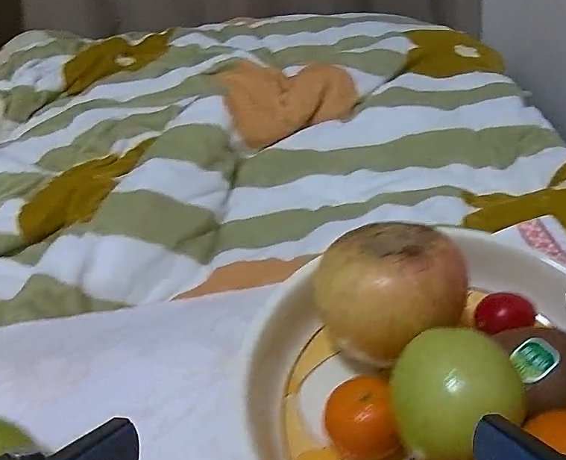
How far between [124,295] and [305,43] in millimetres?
689

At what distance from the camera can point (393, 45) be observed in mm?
978

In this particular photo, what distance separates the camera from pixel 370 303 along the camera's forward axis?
0.235 m

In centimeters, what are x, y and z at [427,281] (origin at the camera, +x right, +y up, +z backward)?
(6.2, -2.2, -23.3)

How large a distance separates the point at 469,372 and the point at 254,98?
67.5 centimetres

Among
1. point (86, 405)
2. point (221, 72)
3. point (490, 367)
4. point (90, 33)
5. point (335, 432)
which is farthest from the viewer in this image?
point (90, 33)

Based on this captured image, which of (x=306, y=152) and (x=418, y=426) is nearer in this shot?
(x=418, y=426)

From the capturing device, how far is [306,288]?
0.280 metres

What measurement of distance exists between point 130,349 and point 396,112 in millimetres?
624

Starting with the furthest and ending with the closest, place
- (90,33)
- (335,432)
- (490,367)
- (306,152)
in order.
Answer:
(90,33) > (306,152) > (335,432) > (490,367)

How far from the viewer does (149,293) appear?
570 millimetres

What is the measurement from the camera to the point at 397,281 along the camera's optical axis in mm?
234

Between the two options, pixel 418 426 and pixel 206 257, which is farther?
pixel 206 257

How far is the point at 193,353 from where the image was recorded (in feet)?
0.964

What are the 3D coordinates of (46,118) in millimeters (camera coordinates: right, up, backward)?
(-423, 209, -929)

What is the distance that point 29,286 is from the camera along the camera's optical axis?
1.768 ft

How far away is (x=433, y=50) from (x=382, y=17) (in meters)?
0.278

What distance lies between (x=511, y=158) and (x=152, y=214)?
473 millimetres

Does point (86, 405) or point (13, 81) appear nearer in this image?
point (86, 405)

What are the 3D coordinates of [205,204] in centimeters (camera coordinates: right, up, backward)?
(-9.4, 3.2, -67.2)

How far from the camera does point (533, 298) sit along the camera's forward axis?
0.283 m

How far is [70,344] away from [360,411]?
0.182m

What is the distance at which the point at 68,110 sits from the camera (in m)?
0.895
